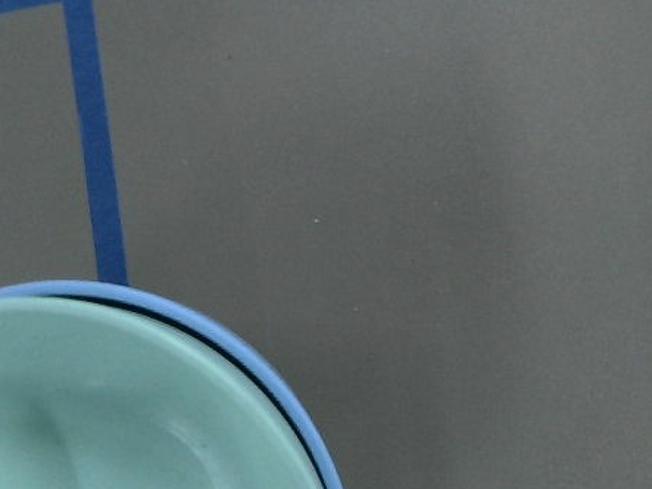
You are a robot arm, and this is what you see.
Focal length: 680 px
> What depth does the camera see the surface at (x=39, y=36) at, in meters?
Roughly 0.221 meters from the viewpoint.
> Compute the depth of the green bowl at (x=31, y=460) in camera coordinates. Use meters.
Approximately 0.189 meters.
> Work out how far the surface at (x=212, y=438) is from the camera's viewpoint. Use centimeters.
Maybe 18.6 centimeters.
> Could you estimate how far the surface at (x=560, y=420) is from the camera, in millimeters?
The surface at (x=560, y=420) sits about 216 millimeters away.
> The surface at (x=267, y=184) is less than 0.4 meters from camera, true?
Yes
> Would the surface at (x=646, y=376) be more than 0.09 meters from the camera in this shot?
Yes
